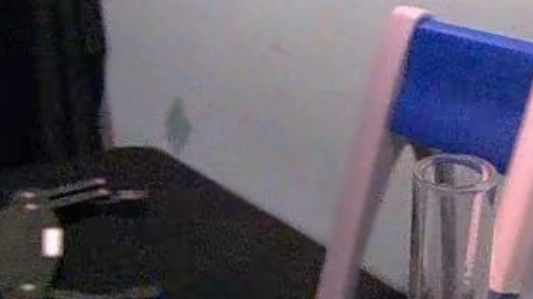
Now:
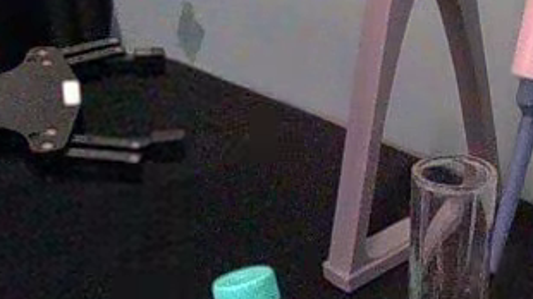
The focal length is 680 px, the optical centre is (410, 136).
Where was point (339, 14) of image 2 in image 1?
[324, 137]
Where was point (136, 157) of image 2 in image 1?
out of view
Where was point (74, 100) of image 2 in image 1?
[54, 250]
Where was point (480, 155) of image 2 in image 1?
out of view
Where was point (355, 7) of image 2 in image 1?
[339, 134]
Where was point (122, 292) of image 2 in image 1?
out of view
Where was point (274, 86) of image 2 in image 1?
[255, 192]
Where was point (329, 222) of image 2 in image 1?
out of view
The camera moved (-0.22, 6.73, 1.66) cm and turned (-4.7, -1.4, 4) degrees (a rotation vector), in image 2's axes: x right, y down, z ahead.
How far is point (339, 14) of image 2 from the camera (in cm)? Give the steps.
Match in image 1: (324, 137)
Lens distortion: small
Without the rotation = (324, 137) rotated by (4.7, 1.4, -4) degrees = (339, 87)
Disparity in y = 87 - 14 = 73 px
Pixels from centre = 87 - 136 = -49 px
Depth = (focal length × move down - pixels from centre × move ahead) / disparity = (680 × 6.73 - (-49) × 1.66) / 73 = (4576.4 - (-81.34)) / 73 = 4657.74 / 73 = 63.8 cm
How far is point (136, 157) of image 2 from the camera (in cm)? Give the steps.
Match in image 1: out of view, so can't triangulate
Depth ≈ 35.6 cm
